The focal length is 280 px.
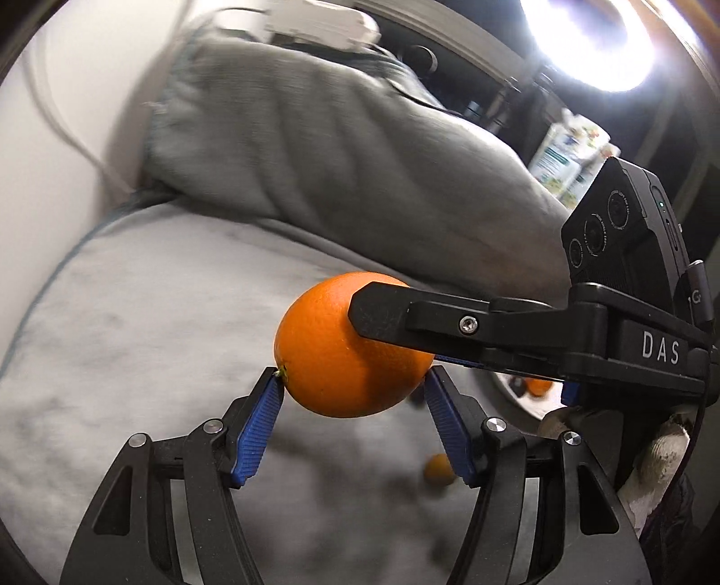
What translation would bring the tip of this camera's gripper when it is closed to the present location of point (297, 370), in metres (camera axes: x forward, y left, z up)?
(-0.028, 0.022, 0.007)

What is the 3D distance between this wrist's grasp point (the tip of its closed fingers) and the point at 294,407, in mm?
71

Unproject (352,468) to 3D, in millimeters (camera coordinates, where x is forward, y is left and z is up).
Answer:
(159, 2, -112)

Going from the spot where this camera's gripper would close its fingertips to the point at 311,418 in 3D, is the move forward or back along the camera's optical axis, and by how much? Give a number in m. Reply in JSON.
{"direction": "forward", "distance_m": 0.043}

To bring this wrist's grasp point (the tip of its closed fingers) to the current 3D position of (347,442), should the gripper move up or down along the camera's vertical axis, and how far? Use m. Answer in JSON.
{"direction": "down", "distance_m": 0.064}

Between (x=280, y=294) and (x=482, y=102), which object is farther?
(x=482, y=102)

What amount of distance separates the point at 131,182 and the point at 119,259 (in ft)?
0.324

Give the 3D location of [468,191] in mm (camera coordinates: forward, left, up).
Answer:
(249, -115, 109)

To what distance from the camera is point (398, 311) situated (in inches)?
3.38

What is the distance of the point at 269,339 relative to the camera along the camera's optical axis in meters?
0.203

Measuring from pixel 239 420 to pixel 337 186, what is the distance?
23.7 cm

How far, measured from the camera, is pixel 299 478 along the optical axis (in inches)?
5.54

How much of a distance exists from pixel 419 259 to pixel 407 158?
122mm

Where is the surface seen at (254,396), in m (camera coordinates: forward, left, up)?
(0.090, 0.036, -0.035)

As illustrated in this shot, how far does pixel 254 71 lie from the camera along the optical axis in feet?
0.594

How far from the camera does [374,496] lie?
0.489 ft

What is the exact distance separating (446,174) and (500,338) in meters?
0.224

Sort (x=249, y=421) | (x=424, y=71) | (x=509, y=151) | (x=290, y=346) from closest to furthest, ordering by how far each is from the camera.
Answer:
(x=249, y=421), (x=290, y=346), (x=509, y=151), (x=424, y=71)

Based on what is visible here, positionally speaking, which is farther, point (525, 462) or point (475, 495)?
point (475, 495)

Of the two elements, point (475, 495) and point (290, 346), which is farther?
point (475, 495)

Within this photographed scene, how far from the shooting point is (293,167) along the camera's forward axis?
25.0cm

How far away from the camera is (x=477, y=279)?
0.330 meters

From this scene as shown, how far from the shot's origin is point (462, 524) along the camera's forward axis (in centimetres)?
14.5

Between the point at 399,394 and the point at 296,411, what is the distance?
9.4 cm

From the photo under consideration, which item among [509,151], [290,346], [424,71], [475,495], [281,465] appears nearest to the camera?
[290,346]

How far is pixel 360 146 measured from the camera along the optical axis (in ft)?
0.750

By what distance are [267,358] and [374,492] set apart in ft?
0.397
